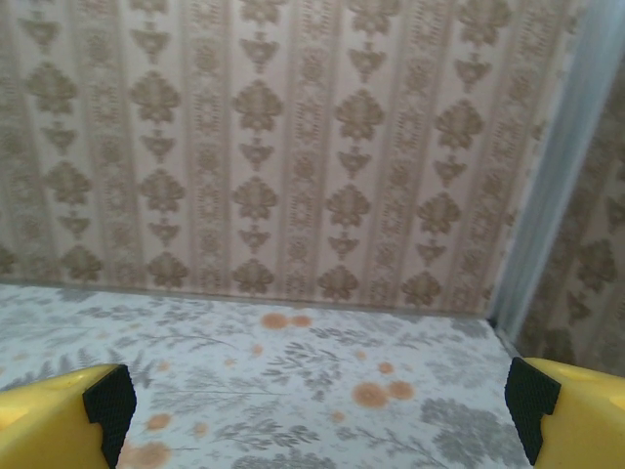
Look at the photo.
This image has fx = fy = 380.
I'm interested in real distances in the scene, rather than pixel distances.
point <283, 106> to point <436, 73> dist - 21.1 centimetres
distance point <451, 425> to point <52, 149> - 64.7 centimetres
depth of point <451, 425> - 42.3 centimetres
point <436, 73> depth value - 50.9 centimetres
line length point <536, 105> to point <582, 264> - 22.5 centimetres
